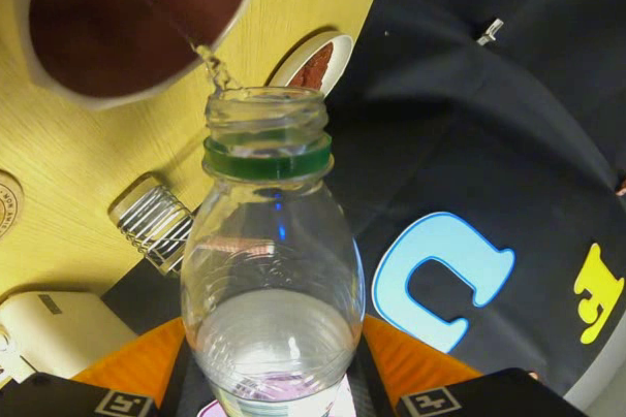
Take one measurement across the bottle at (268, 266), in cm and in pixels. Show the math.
Physical size ~ 5.3 cm
Edges: (182, 270), (359, 263)
Apparent size = sqrt((359 - 182)**2 + (270 - 263)**2) = 177 px
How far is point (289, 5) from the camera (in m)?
0.351
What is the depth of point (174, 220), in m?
0.343
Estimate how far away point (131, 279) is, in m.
0.560
